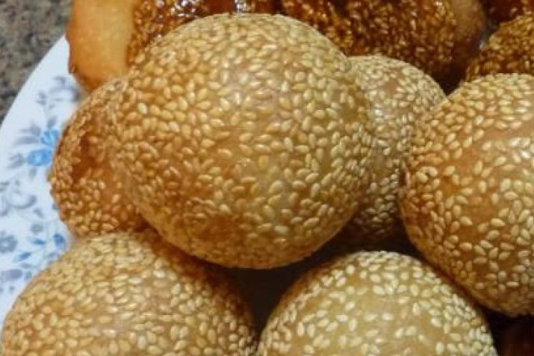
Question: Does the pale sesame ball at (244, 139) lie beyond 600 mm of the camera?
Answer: no

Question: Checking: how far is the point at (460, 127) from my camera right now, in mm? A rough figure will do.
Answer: The point at (460, 127) lies at roughly 299 mm from the camera.

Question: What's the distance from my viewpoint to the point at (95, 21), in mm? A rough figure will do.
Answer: Relative to the camera, the point at (95, 21) sits at a depth of 358 mm.

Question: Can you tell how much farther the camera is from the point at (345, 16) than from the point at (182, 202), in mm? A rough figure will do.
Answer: The depth of the point at (345, 16) exceeds that of the point at (182, 202) by 71 mm.

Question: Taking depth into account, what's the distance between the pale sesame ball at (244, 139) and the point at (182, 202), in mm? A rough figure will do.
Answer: The point at (182, 202) lies at a distance from the pale sesame ball at (244, 139) of about 21 mm.

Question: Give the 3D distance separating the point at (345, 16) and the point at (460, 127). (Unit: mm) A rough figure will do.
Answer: From the point at (345, 16) to the point at (460, 127) it is 72 mm.

